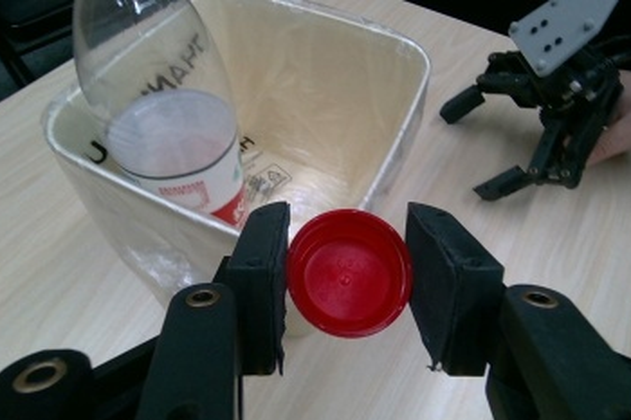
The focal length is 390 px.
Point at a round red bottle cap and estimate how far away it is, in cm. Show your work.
Location: (348, 262)
Endpoints: (348, 210), (348, 336)
Size in the image = 336 - 210 = 126 px
Actual size ≈ 3.0 cm
Distance from the camera = focal length * actual size / size in the image = 390 * 3.0 / 126 = 9.3 cm
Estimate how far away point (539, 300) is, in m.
0.071
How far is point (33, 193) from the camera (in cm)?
33.6
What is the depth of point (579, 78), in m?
0.273
